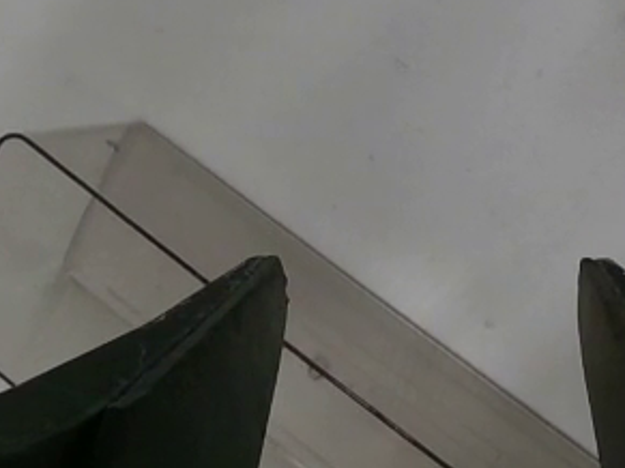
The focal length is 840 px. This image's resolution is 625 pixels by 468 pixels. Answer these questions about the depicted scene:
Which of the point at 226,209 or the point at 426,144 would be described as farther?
the point at 226,209

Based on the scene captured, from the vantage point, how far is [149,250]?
33.7 cm

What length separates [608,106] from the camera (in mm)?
248

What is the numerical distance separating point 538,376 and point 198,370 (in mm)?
192

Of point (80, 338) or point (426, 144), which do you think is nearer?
point (426, 144)

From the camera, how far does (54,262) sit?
1.175 ft

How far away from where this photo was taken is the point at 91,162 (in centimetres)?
33.0

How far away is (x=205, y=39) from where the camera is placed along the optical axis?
30.7 cm

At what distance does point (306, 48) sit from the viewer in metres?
0.290

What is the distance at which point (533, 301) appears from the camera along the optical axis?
271 mm

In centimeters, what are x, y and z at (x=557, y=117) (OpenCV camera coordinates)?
(7.7, -3.7, 25.6)

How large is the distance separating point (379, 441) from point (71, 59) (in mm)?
184

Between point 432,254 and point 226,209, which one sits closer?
point 432,254

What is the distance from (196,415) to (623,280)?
6.4cm

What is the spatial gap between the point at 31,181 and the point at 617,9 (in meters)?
0.204

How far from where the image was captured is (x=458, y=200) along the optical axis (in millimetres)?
276

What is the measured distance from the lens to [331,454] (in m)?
0.319

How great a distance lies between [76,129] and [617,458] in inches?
10.85

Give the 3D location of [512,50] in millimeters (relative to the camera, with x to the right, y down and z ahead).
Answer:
(63, -58, 258)

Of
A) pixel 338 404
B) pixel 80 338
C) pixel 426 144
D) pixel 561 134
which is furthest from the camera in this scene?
pixel 80 338

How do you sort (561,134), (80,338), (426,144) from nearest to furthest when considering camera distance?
1. (561,134)
2. (426,144)
3. (80,338)

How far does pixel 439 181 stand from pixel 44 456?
21.8 centimetres

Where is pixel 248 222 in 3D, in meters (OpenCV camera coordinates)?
(-0.022, -0.005, 0.313)
